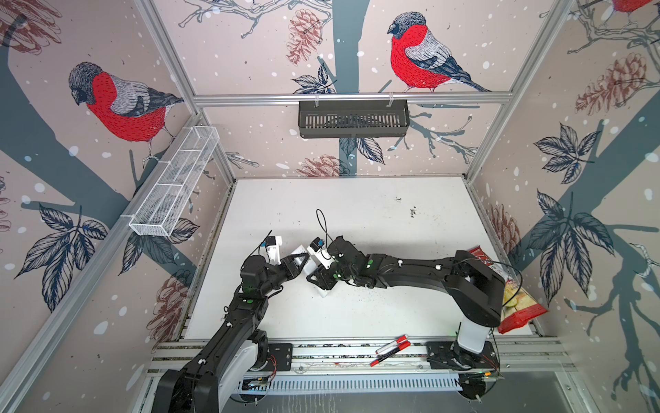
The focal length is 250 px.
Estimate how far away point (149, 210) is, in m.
0.708
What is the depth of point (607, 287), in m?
0.607
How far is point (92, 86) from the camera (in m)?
0.603
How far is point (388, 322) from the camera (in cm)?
81.9
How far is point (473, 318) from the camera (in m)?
0.492
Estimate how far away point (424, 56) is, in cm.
87.9
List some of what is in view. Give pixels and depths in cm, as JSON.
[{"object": "white wire mesh basket", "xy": [164, 203], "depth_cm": 74.9}, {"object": "aluminium horizontal crossbar", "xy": [194, 97], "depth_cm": 94.8}, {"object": "aluminium frame corner post", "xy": [155, 21], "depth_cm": 75.9}]
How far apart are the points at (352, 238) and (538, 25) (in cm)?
94.4
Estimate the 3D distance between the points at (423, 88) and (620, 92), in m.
0.530
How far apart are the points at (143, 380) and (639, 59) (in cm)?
148.4
